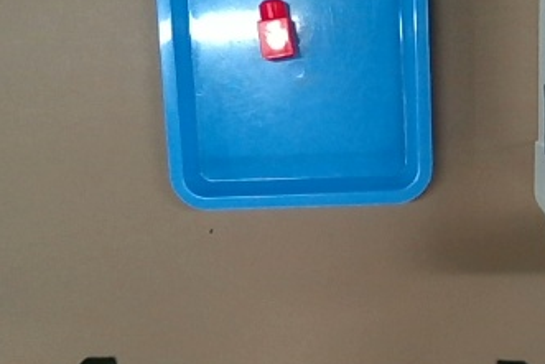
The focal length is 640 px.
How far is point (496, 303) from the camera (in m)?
0.68
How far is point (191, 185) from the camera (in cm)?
64.9
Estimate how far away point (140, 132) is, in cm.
66.7
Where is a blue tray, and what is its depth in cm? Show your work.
Location: (328, 126)
Endpoints: (160, 39), (427, 29)
Size in pixels = √((427 - 160)² + (39 - 29)²) = 267 px
True size ≈ 26.1 cm
Depth = focal length × true size / size in pixels = 640 × 26.1 / 267 = 62.6 cm
